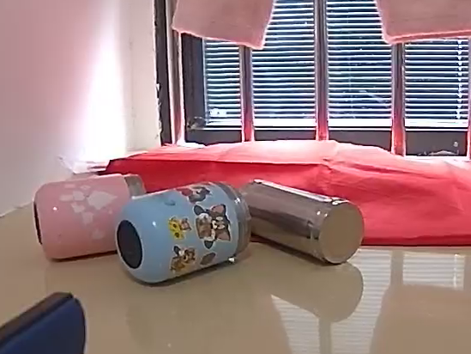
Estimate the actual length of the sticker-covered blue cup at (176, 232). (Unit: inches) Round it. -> 5 in.
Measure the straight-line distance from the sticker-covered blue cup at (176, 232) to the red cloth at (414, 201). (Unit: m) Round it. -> 0.35 m.
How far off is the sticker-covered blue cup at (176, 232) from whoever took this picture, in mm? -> 565 mm.
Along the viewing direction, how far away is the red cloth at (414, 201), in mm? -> 805 mm.
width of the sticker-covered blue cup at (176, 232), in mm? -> 79 mm.
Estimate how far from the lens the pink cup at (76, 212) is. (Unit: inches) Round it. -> 25 in.
